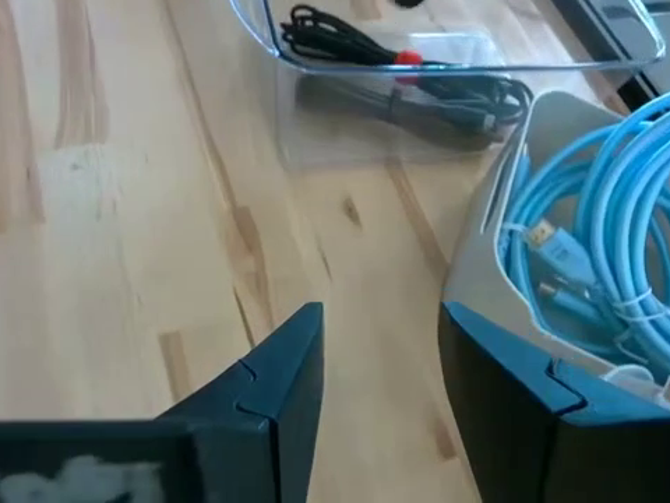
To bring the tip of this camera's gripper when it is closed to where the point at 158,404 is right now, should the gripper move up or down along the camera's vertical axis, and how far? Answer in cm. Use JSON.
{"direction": "down", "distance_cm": 5.8}

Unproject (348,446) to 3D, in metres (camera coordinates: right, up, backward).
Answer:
(0.007, -0.100, -0.235)

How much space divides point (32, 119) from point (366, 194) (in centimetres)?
21.0

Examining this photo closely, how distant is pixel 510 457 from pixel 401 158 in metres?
0.26

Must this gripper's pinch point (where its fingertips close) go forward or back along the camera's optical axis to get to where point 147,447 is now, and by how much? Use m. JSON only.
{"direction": "back", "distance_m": 0.073}

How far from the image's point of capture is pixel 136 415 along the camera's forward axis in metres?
0.22

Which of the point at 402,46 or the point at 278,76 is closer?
the point at 278,76

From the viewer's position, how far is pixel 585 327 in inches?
10.08

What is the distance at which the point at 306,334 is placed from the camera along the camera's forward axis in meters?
0.09

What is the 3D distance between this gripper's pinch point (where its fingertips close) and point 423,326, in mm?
166

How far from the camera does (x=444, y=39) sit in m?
0.38

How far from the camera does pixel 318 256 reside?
27.5 centimetres

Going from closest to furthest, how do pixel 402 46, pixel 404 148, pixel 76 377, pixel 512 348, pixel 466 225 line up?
pixel 512 348 → pixel 76 377 → pixel 466 225 → pixel 404 148 → pixel 402 46

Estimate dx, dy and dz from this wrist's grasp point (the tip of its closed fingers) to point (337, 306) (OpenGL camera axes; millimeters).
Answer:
(-12, -14, -155)

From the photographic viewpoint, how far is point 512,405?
2.89 inches

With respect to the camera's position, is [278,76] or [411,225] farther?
[278,76]

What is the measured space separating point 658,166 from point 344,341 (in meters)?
0.18

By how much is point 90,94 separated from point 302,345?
28.6 cm

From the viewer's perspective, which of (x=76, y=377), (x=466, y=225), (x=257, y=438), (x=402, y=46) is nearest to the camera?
(x=257, y=438)

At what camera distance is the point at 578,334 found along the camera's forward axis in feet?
0.84

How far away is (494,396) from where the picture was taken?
80mm

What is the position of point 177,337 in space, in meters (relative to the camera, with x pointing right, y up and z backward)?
(-0.083, -0.045, -0.243)

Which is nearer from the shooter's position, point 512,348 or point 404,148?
point 512,348

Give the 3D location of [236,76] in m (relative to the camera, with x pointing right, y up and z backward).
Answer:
(-0.069, 0.123, -0.321)

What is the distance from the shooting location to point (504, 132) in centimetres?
32.3

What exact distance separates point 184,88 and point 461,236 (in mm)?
208

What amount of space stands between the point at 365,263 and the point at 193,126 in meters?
0.14
